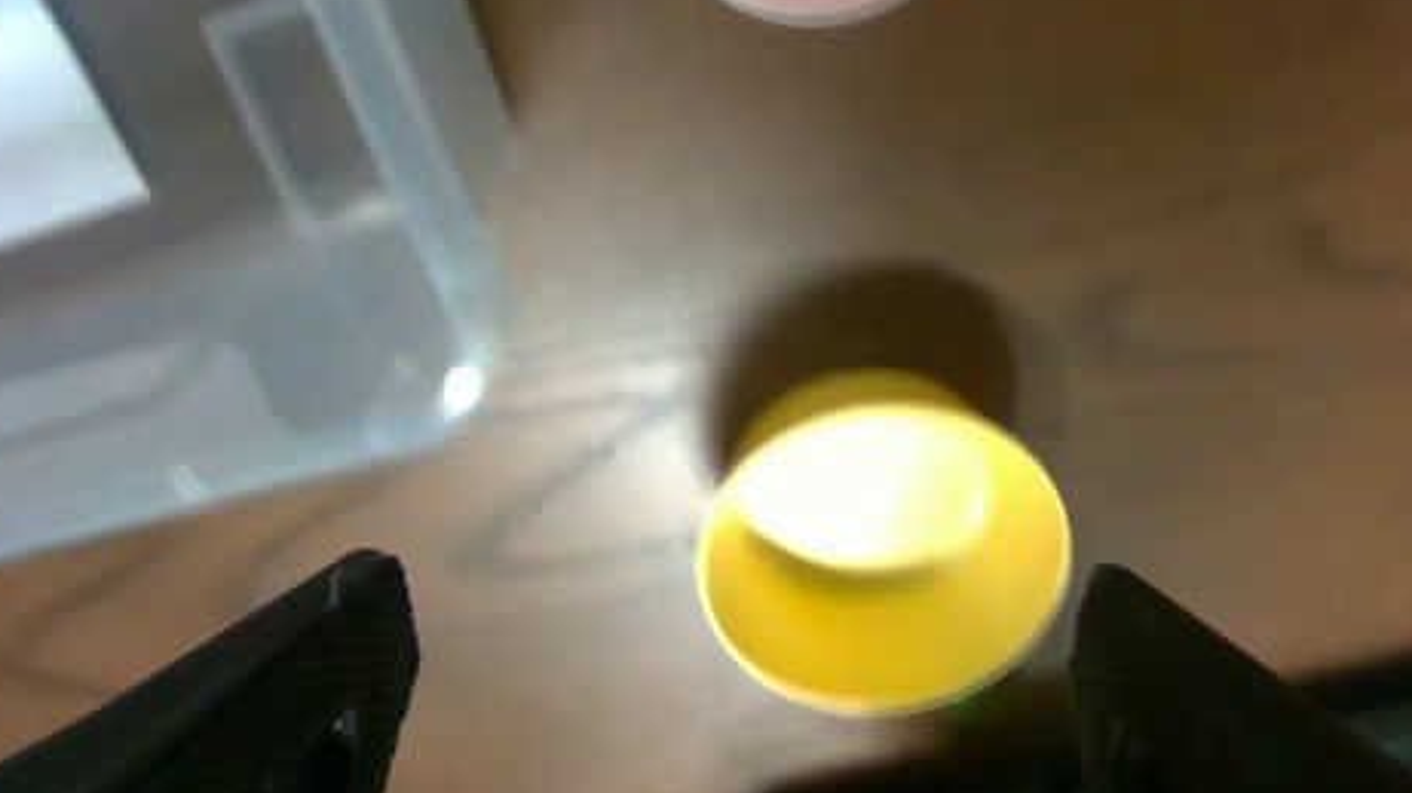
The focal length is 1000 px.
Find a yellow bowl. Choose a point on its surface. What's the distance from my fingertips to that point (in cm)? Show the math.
Where the fingertips would meet: pixel (727, 642), depth ~ 9.5 cm
Yellow bowl: pixel (871, 638), depth ~ 35.8 cm
Ahead = object depth - fingertip depth = 35.8 - 9.5 = 26.3 cm
Right of the fingertips ~ 5.2 cm
Down from the fingertips ~ 9.5 cm
Total distance = sqrt(ahead**2 + right**2 + down**2) = sqrt(26.3**2 + 5.2**2 + 9.5**2) = 28.4 cm
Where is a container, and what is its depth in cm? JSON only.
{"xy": [148, 344], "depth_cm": 33.2}
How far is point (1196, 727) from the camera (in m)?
0.076
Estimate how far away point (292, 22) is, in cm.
29.4
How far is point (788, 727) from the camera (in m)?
0.403
